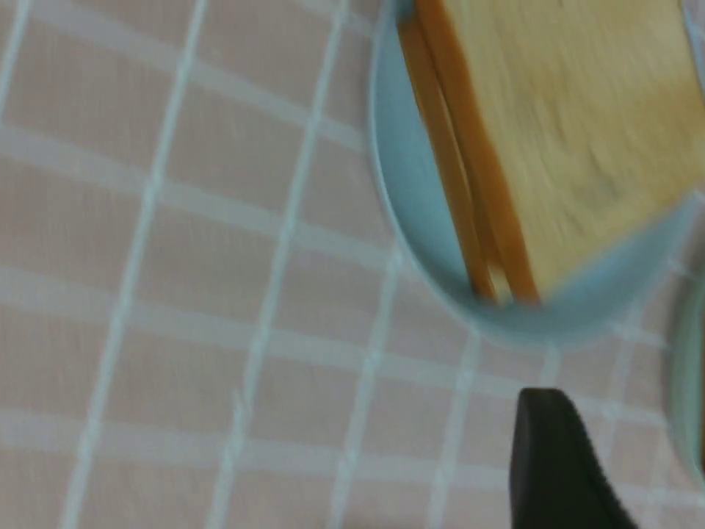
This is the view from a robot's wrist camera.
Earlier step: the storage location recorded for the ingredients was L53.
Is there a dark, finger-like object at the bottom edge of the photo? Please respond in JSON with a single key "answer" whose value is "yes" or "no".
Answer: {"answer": "yes"}
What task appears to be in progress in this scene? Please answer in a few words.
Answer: Preparing or serving food
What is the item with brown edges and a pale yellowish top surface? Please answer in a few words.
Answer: Stacked slices of bread
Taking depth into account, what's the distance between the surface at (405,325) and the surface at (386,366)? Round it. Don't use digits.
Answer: two centimetres
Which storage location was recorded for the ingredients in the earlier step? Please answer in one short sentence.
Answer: The recorded storage location was L53.
